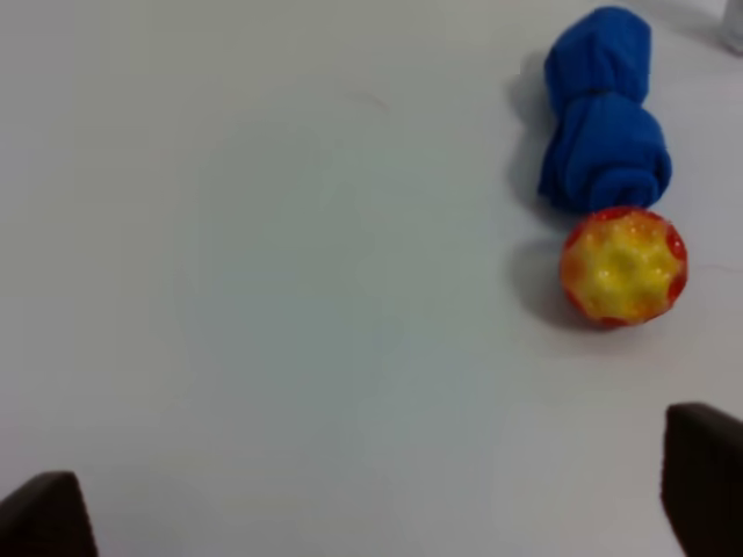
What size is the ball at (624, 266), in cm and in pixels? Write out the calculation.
Physical span ≈ 6.6 cm
Endpoints: (624, 208), (624, 325)
Span in the image = 325 - 208 = 117 px
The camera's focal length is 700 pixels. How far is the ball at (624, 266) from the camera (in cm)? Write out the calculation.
Depth = focal length · physical span / span in the image = 700 · 6.6 / 117 = 39.5 cm
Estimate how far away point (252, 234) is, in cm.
46.8
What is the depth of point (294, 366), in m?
0.414
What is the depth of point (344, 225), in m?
0.472
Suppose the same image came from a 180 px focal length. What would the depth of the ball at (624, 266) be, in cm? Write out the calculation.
Depth = focal length · physical span / span in the image = 180 · 6.6 / 117 = 10.2 cm
